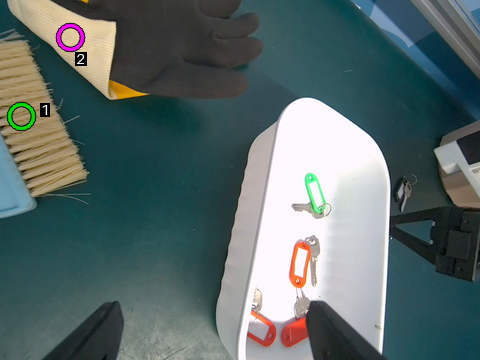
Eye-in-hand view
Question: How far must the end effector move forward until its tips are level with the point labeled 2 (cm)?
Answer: 12.2cm.

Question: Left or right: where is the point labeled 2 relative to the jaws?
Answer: Left, that's it.

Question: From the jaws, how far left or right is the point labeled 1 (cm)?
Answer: It's 13.8cm left.

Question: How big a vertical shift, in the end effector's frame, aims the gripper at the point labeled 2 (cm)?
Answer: The point labeled 2 is 10.2cm up.

